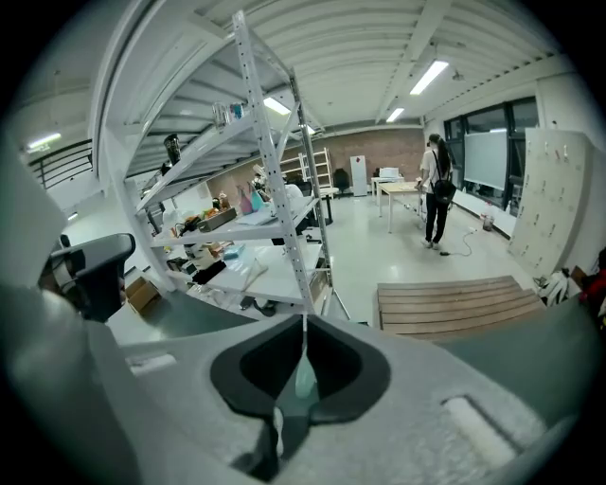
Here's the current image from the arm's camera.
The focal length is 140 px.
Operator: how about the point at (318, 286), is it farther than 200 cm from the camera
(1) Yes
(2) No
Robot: 2
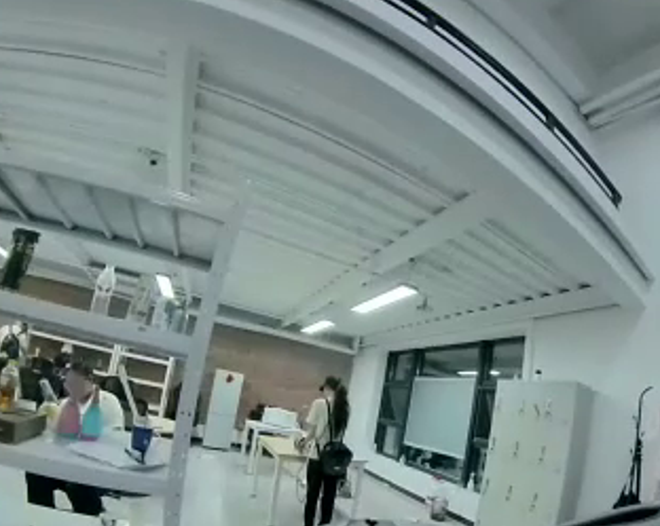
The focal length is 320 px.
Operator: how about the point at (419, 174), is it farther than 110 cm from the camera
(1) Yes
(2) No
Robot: 1
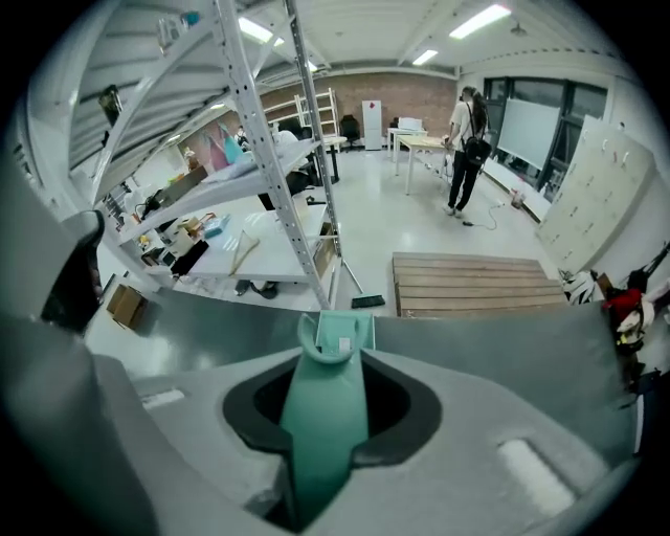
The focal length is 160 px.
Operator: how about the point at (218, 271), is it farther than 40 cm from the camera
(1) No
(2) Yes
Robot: 2
